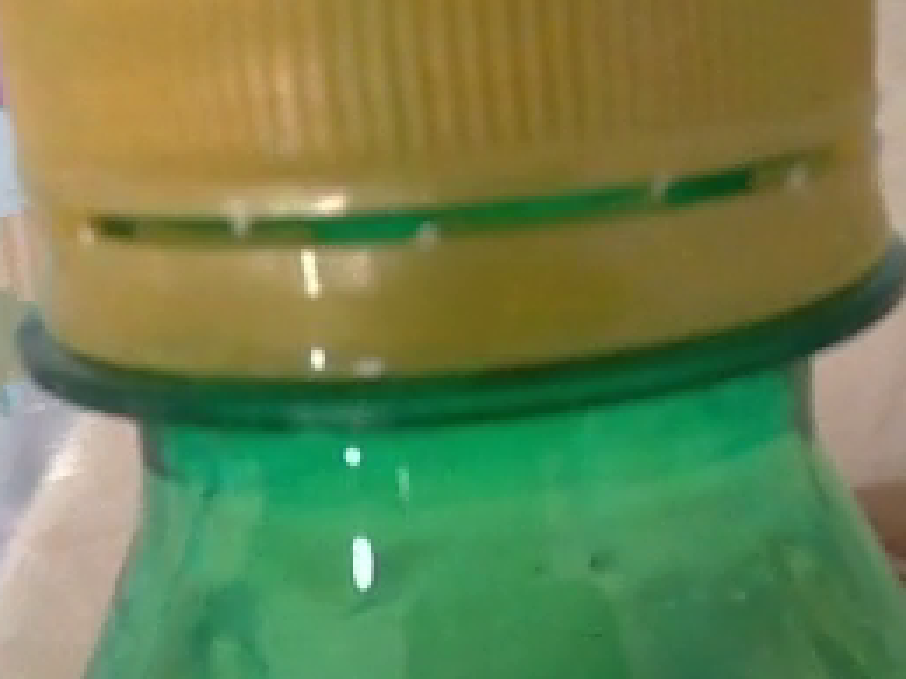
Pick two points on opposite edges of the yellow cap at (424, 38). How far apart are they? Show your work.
Actual span ~ 4.5 cm
Opposite edges: (3, 75), (871, 0)
Apparent span = sqrt((871 - 3)**2 + (75 - 0)**2) = 871 px
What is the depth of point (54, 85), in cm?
6.7
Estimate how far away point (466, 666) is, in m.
0.07
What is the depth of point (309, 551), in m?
0.07
